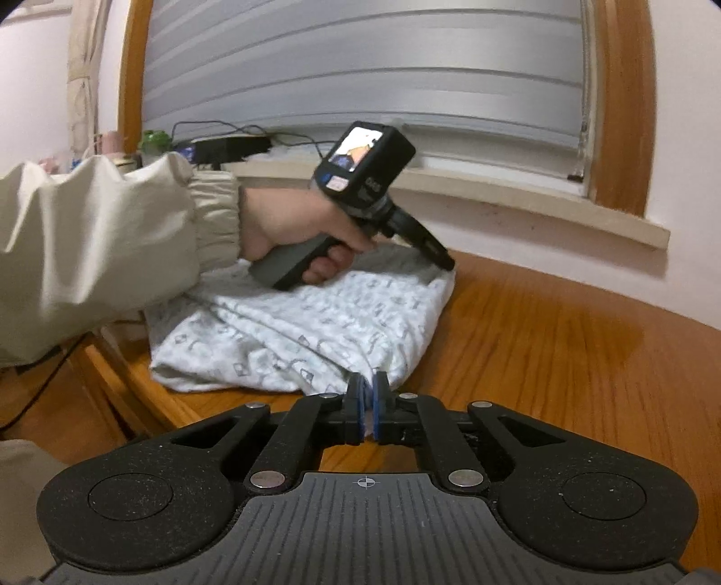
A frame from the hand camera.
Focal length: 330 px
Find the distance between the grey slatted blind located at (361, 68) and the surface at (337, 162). Around 15.2 in
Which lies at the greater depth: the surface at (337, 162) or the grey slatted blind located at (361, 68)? The grey slatted blind located at (361, 68)
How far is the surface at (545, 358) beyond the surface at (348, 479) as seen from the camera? Around 7.6 in
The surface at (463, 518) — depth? Around 1.8 in
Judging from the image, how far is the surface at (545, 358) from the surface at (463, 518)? Around 9.7 in
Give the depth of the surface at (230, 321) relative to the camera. Around 9.5 in
